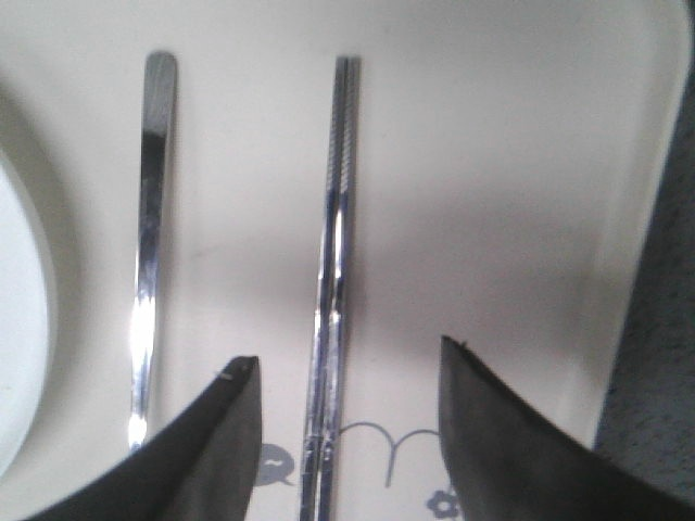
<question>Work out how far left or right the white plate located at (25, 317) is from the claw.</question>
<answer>left: 10.6 cm</answer>
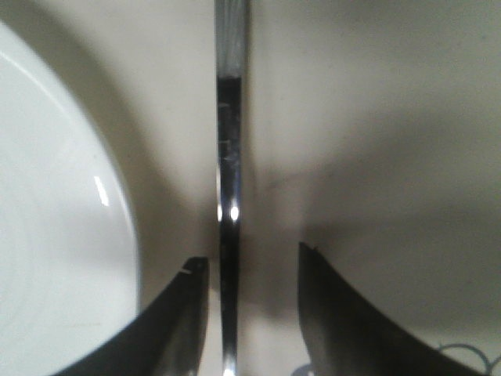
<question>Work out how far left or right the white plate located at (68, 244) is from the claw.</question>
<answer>left: 6.4 cm</answer>
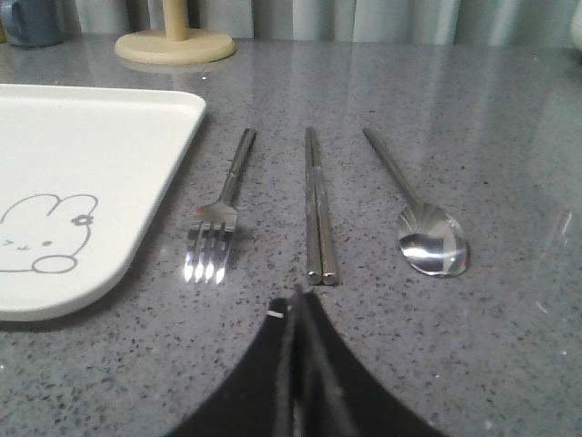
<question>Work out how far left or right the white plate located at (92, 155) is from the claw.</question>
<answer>left: 14.2 cm</answer>
